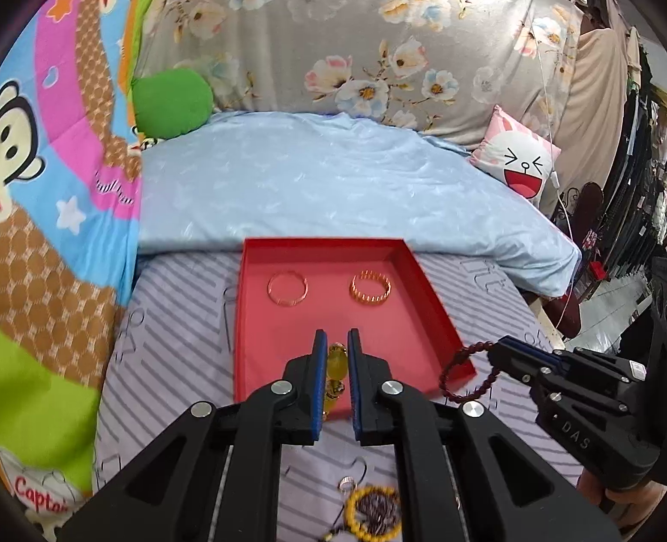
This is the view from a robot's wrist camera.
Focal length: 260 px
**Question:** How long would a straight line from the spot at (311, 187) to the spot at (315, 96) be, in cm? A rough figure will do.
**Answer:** 66 cm

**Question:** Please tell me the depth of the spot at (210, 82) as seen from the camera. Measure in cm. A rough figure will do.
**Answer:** 75 cm

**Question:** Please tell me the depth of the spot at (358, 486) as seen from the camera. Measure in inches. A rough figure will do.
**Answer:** 7 in

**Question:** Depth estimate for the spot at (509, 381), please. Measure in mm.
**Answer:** 283 mm

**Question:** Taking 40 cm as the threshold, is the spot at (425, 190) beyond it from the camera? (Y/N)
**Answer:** Y

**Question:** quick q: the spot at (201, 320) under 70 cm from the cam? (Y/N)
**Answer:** Y

